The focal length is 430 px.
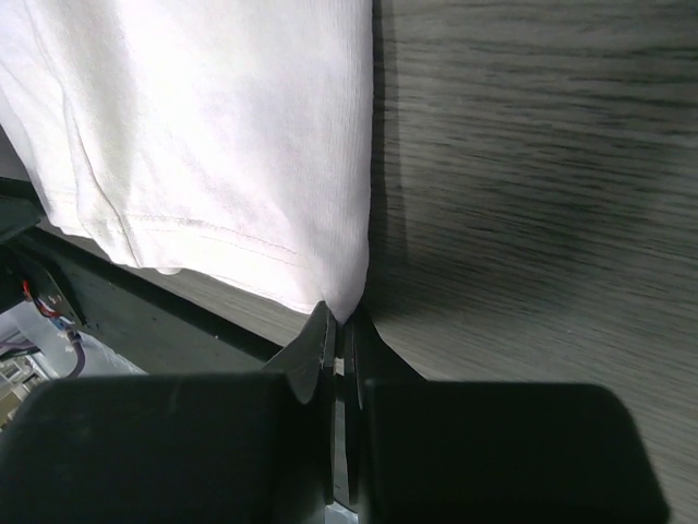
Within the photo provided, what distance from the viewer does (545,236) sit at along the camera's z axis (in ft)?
0.315

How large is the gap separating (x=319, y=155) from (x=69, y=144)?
5.34 inches

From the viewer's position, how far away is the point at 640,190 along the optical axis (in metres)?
0.080

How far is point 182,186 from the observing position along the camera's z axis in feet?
0.521

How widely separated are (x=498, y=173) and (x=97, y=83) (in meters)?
0.146

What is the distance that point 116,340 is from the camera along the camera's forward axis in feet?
1.162

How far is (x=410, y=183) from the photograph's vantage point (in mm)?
109

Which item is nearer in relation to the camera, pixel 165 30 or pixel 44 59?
pixel 165 30

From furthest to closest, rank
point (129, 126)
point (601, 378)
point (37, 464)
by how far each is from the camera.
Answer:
point (129, 126), point (601, 378), point (37, 464)

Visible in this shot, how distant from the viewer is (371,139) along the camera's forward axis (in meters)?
0.107

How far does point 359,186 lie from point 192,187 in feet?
0.244

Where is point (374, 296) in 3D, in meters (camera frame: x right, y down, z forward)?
(0.008, 0.012, 0.142)

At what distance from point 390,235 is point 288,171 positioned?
35 millimetres

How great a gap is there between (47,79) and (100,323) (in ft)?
0.763

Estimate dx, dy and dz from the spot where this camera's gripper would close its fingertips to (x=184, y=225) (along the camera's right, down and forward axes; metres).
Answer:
(-0.064, -0.032, 0.021)

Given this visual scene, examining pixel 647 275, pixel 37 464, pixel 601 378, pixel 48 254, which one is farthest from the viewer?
pixel 48 254

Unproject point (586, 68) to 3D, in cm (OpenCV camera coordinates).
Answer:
(4.1, -3.4, 7.4)

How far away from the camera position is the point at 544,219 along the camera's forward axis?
0.094m

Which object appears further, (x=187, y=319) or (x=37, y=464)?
(x=187, y=319)

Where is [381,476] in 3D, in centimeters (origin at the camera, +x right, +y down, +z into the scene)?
(0.2, 1.6, 3.2)

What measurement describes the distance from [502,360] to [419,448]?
103mm

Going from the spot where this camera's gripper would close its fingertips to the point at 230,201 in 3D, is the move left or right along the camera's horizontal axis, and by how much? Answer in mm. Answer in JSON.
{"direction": "left", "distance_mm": 39}

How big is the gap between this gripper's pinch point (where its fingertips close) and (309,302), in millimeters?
12

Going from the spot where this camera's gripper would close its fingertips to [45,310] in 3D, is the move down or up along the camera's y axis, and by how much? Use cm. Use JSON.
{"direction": "down", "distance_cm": 2.9}

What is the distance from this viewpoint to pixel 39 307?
1.330 ft

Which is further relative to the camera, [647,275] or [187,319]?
[187,319]

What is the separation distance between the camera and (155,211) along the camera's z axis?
17.6 centimetres
